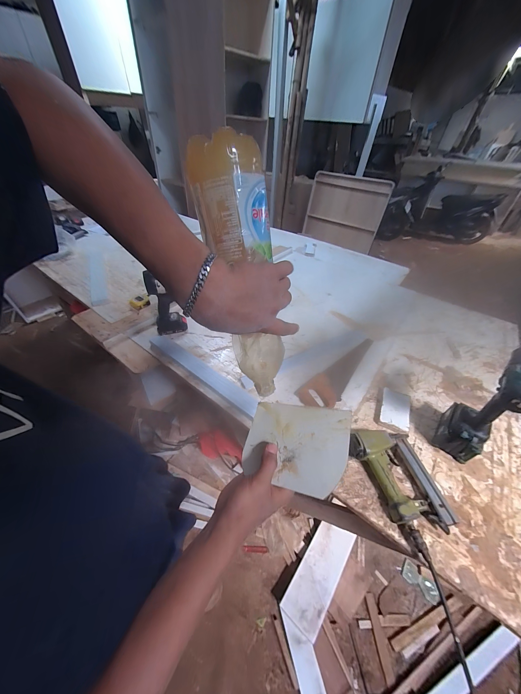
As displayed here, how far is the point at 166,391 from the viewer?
144.0 cm

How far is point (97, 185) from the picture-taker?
210mm

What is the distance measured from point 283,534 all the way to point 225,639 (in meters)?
0.39

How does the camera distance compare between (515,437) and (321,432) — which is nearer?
(321,432)

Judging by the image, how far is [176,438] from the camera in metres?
1.35

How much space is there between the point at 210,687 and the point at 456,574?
0.98 m

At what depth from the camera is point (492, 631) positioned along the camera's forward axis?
2.984ft

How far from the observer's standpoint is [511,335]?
1.05m

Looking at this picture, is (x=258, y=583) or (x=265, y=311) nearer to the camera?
(x=265, y=311)

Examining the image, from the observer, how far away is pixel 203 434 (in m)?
1.30

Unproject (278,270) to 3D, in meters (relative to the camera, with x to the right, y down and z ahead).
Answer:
(0.020, -0.085, 0.263)

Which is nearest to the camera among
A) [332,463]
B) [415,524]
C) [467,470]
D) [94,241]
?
[332,463]

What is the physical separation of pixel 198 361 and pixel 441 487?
769 mm

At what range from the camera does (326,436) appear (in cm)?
33.0

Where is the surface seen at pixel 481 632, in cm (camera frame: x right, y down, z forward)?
(85.9, 110.8, 91.3)

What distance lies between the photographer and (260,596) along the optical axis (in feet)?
3.15

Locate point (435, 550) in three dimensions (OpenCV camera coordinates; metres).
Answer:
(0.365, 0.423, 0.490)

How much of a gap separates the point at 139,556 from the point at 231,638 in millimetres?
1021

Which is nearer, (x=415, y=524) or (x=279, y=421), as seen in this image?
(x=279, y=421)

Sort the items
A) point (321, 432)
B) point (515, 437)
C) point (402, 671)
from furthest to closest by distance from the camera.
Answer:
point (402, 671)
point (515, 437)
point (321, 432)

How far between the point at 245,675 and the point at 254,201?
1.43 m

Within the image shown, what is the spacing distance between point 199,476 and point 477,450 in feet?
3.99

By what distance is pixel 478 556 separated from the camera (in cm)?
48.4
